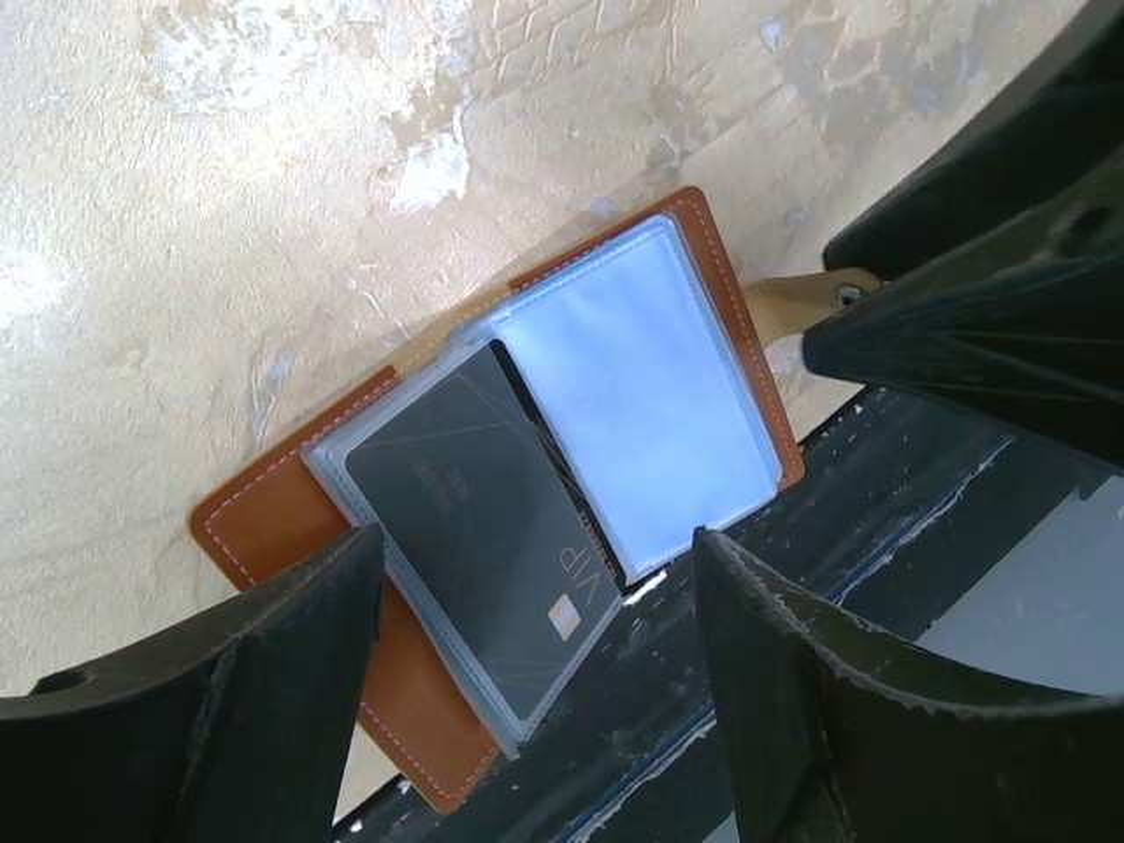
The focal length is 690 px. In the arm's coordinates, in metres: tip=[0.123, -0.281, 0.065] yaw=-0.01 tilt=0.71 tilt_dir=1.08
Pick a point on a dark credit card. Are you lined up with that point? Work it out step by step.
Dark credit card: pixel (475, 510)
Spot straight below the gripper: (502, 505)
Gap right in the image ~ -0.008 m
Gap up in the image ~ 0.001 m
Image right, in the arm's axes = (cos(yaw), sin(yaw)) = (cos(-0.01), sin(-0.01)) = (1.000, -0.010)
Image up, in the arm's axes = (-sin(yaw), cos(yaw)) = (0.010, 1.000)
Move = gap right * image right + gap up * image up = -0.008 * (1.000, -0.010) + 0.001 * (0.010, 1.000) = (-0.008, 0.001) m
New position = tip + move = (0.123, -0.281) + (-0.008, 0.001) = (0.115, -0.280) m
Length of the move = sqrt((-0.008)**2 + 0.001**2) = 0.008 m
Lined up (within 0.02 m)? 0.008 < 0.02, so yes
